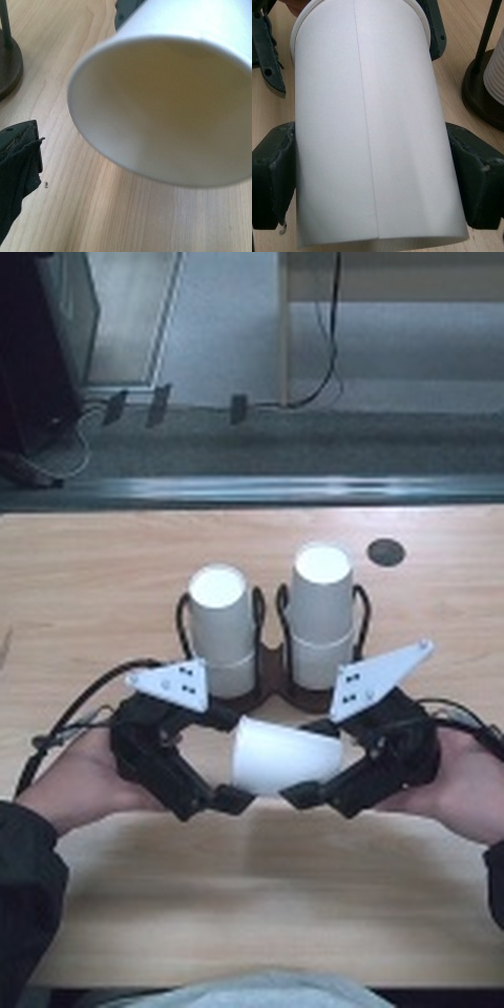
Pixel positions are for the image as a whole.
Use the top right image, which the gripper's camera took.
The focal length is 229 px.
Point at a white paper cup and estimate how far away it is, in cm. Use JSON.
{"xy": [373, 130], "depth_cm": 6.7}
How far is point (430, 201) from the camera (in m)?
0.062
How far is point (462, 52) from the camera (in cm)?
26.4
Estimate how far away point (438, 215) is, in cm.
6.1
